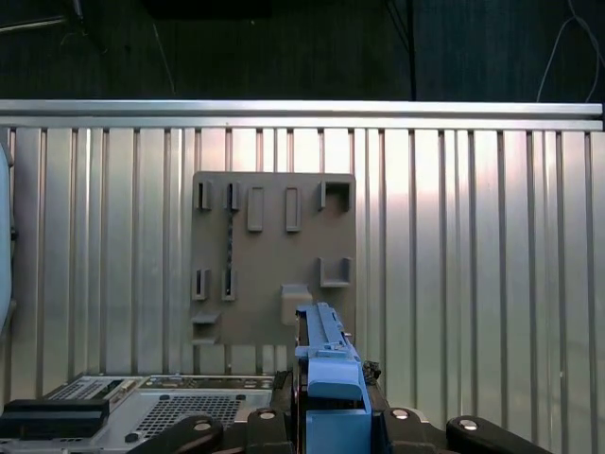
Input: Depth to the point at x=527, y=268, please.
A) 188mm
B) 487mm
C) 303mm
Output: B
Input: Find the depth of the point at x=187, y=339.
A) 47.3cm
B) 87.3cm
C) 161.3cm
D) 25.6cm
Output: A
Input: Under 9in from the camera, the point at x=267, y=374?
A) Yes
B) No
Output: B
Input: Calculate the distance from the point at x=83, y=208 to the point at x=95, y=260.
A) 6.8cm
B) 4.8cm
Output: A
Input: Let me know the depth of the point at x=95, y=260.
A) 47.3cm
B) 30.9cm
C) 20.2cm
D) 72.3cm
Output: A
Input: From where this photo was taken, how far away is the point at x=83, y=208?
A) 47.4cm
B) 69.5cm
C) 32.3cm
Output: A
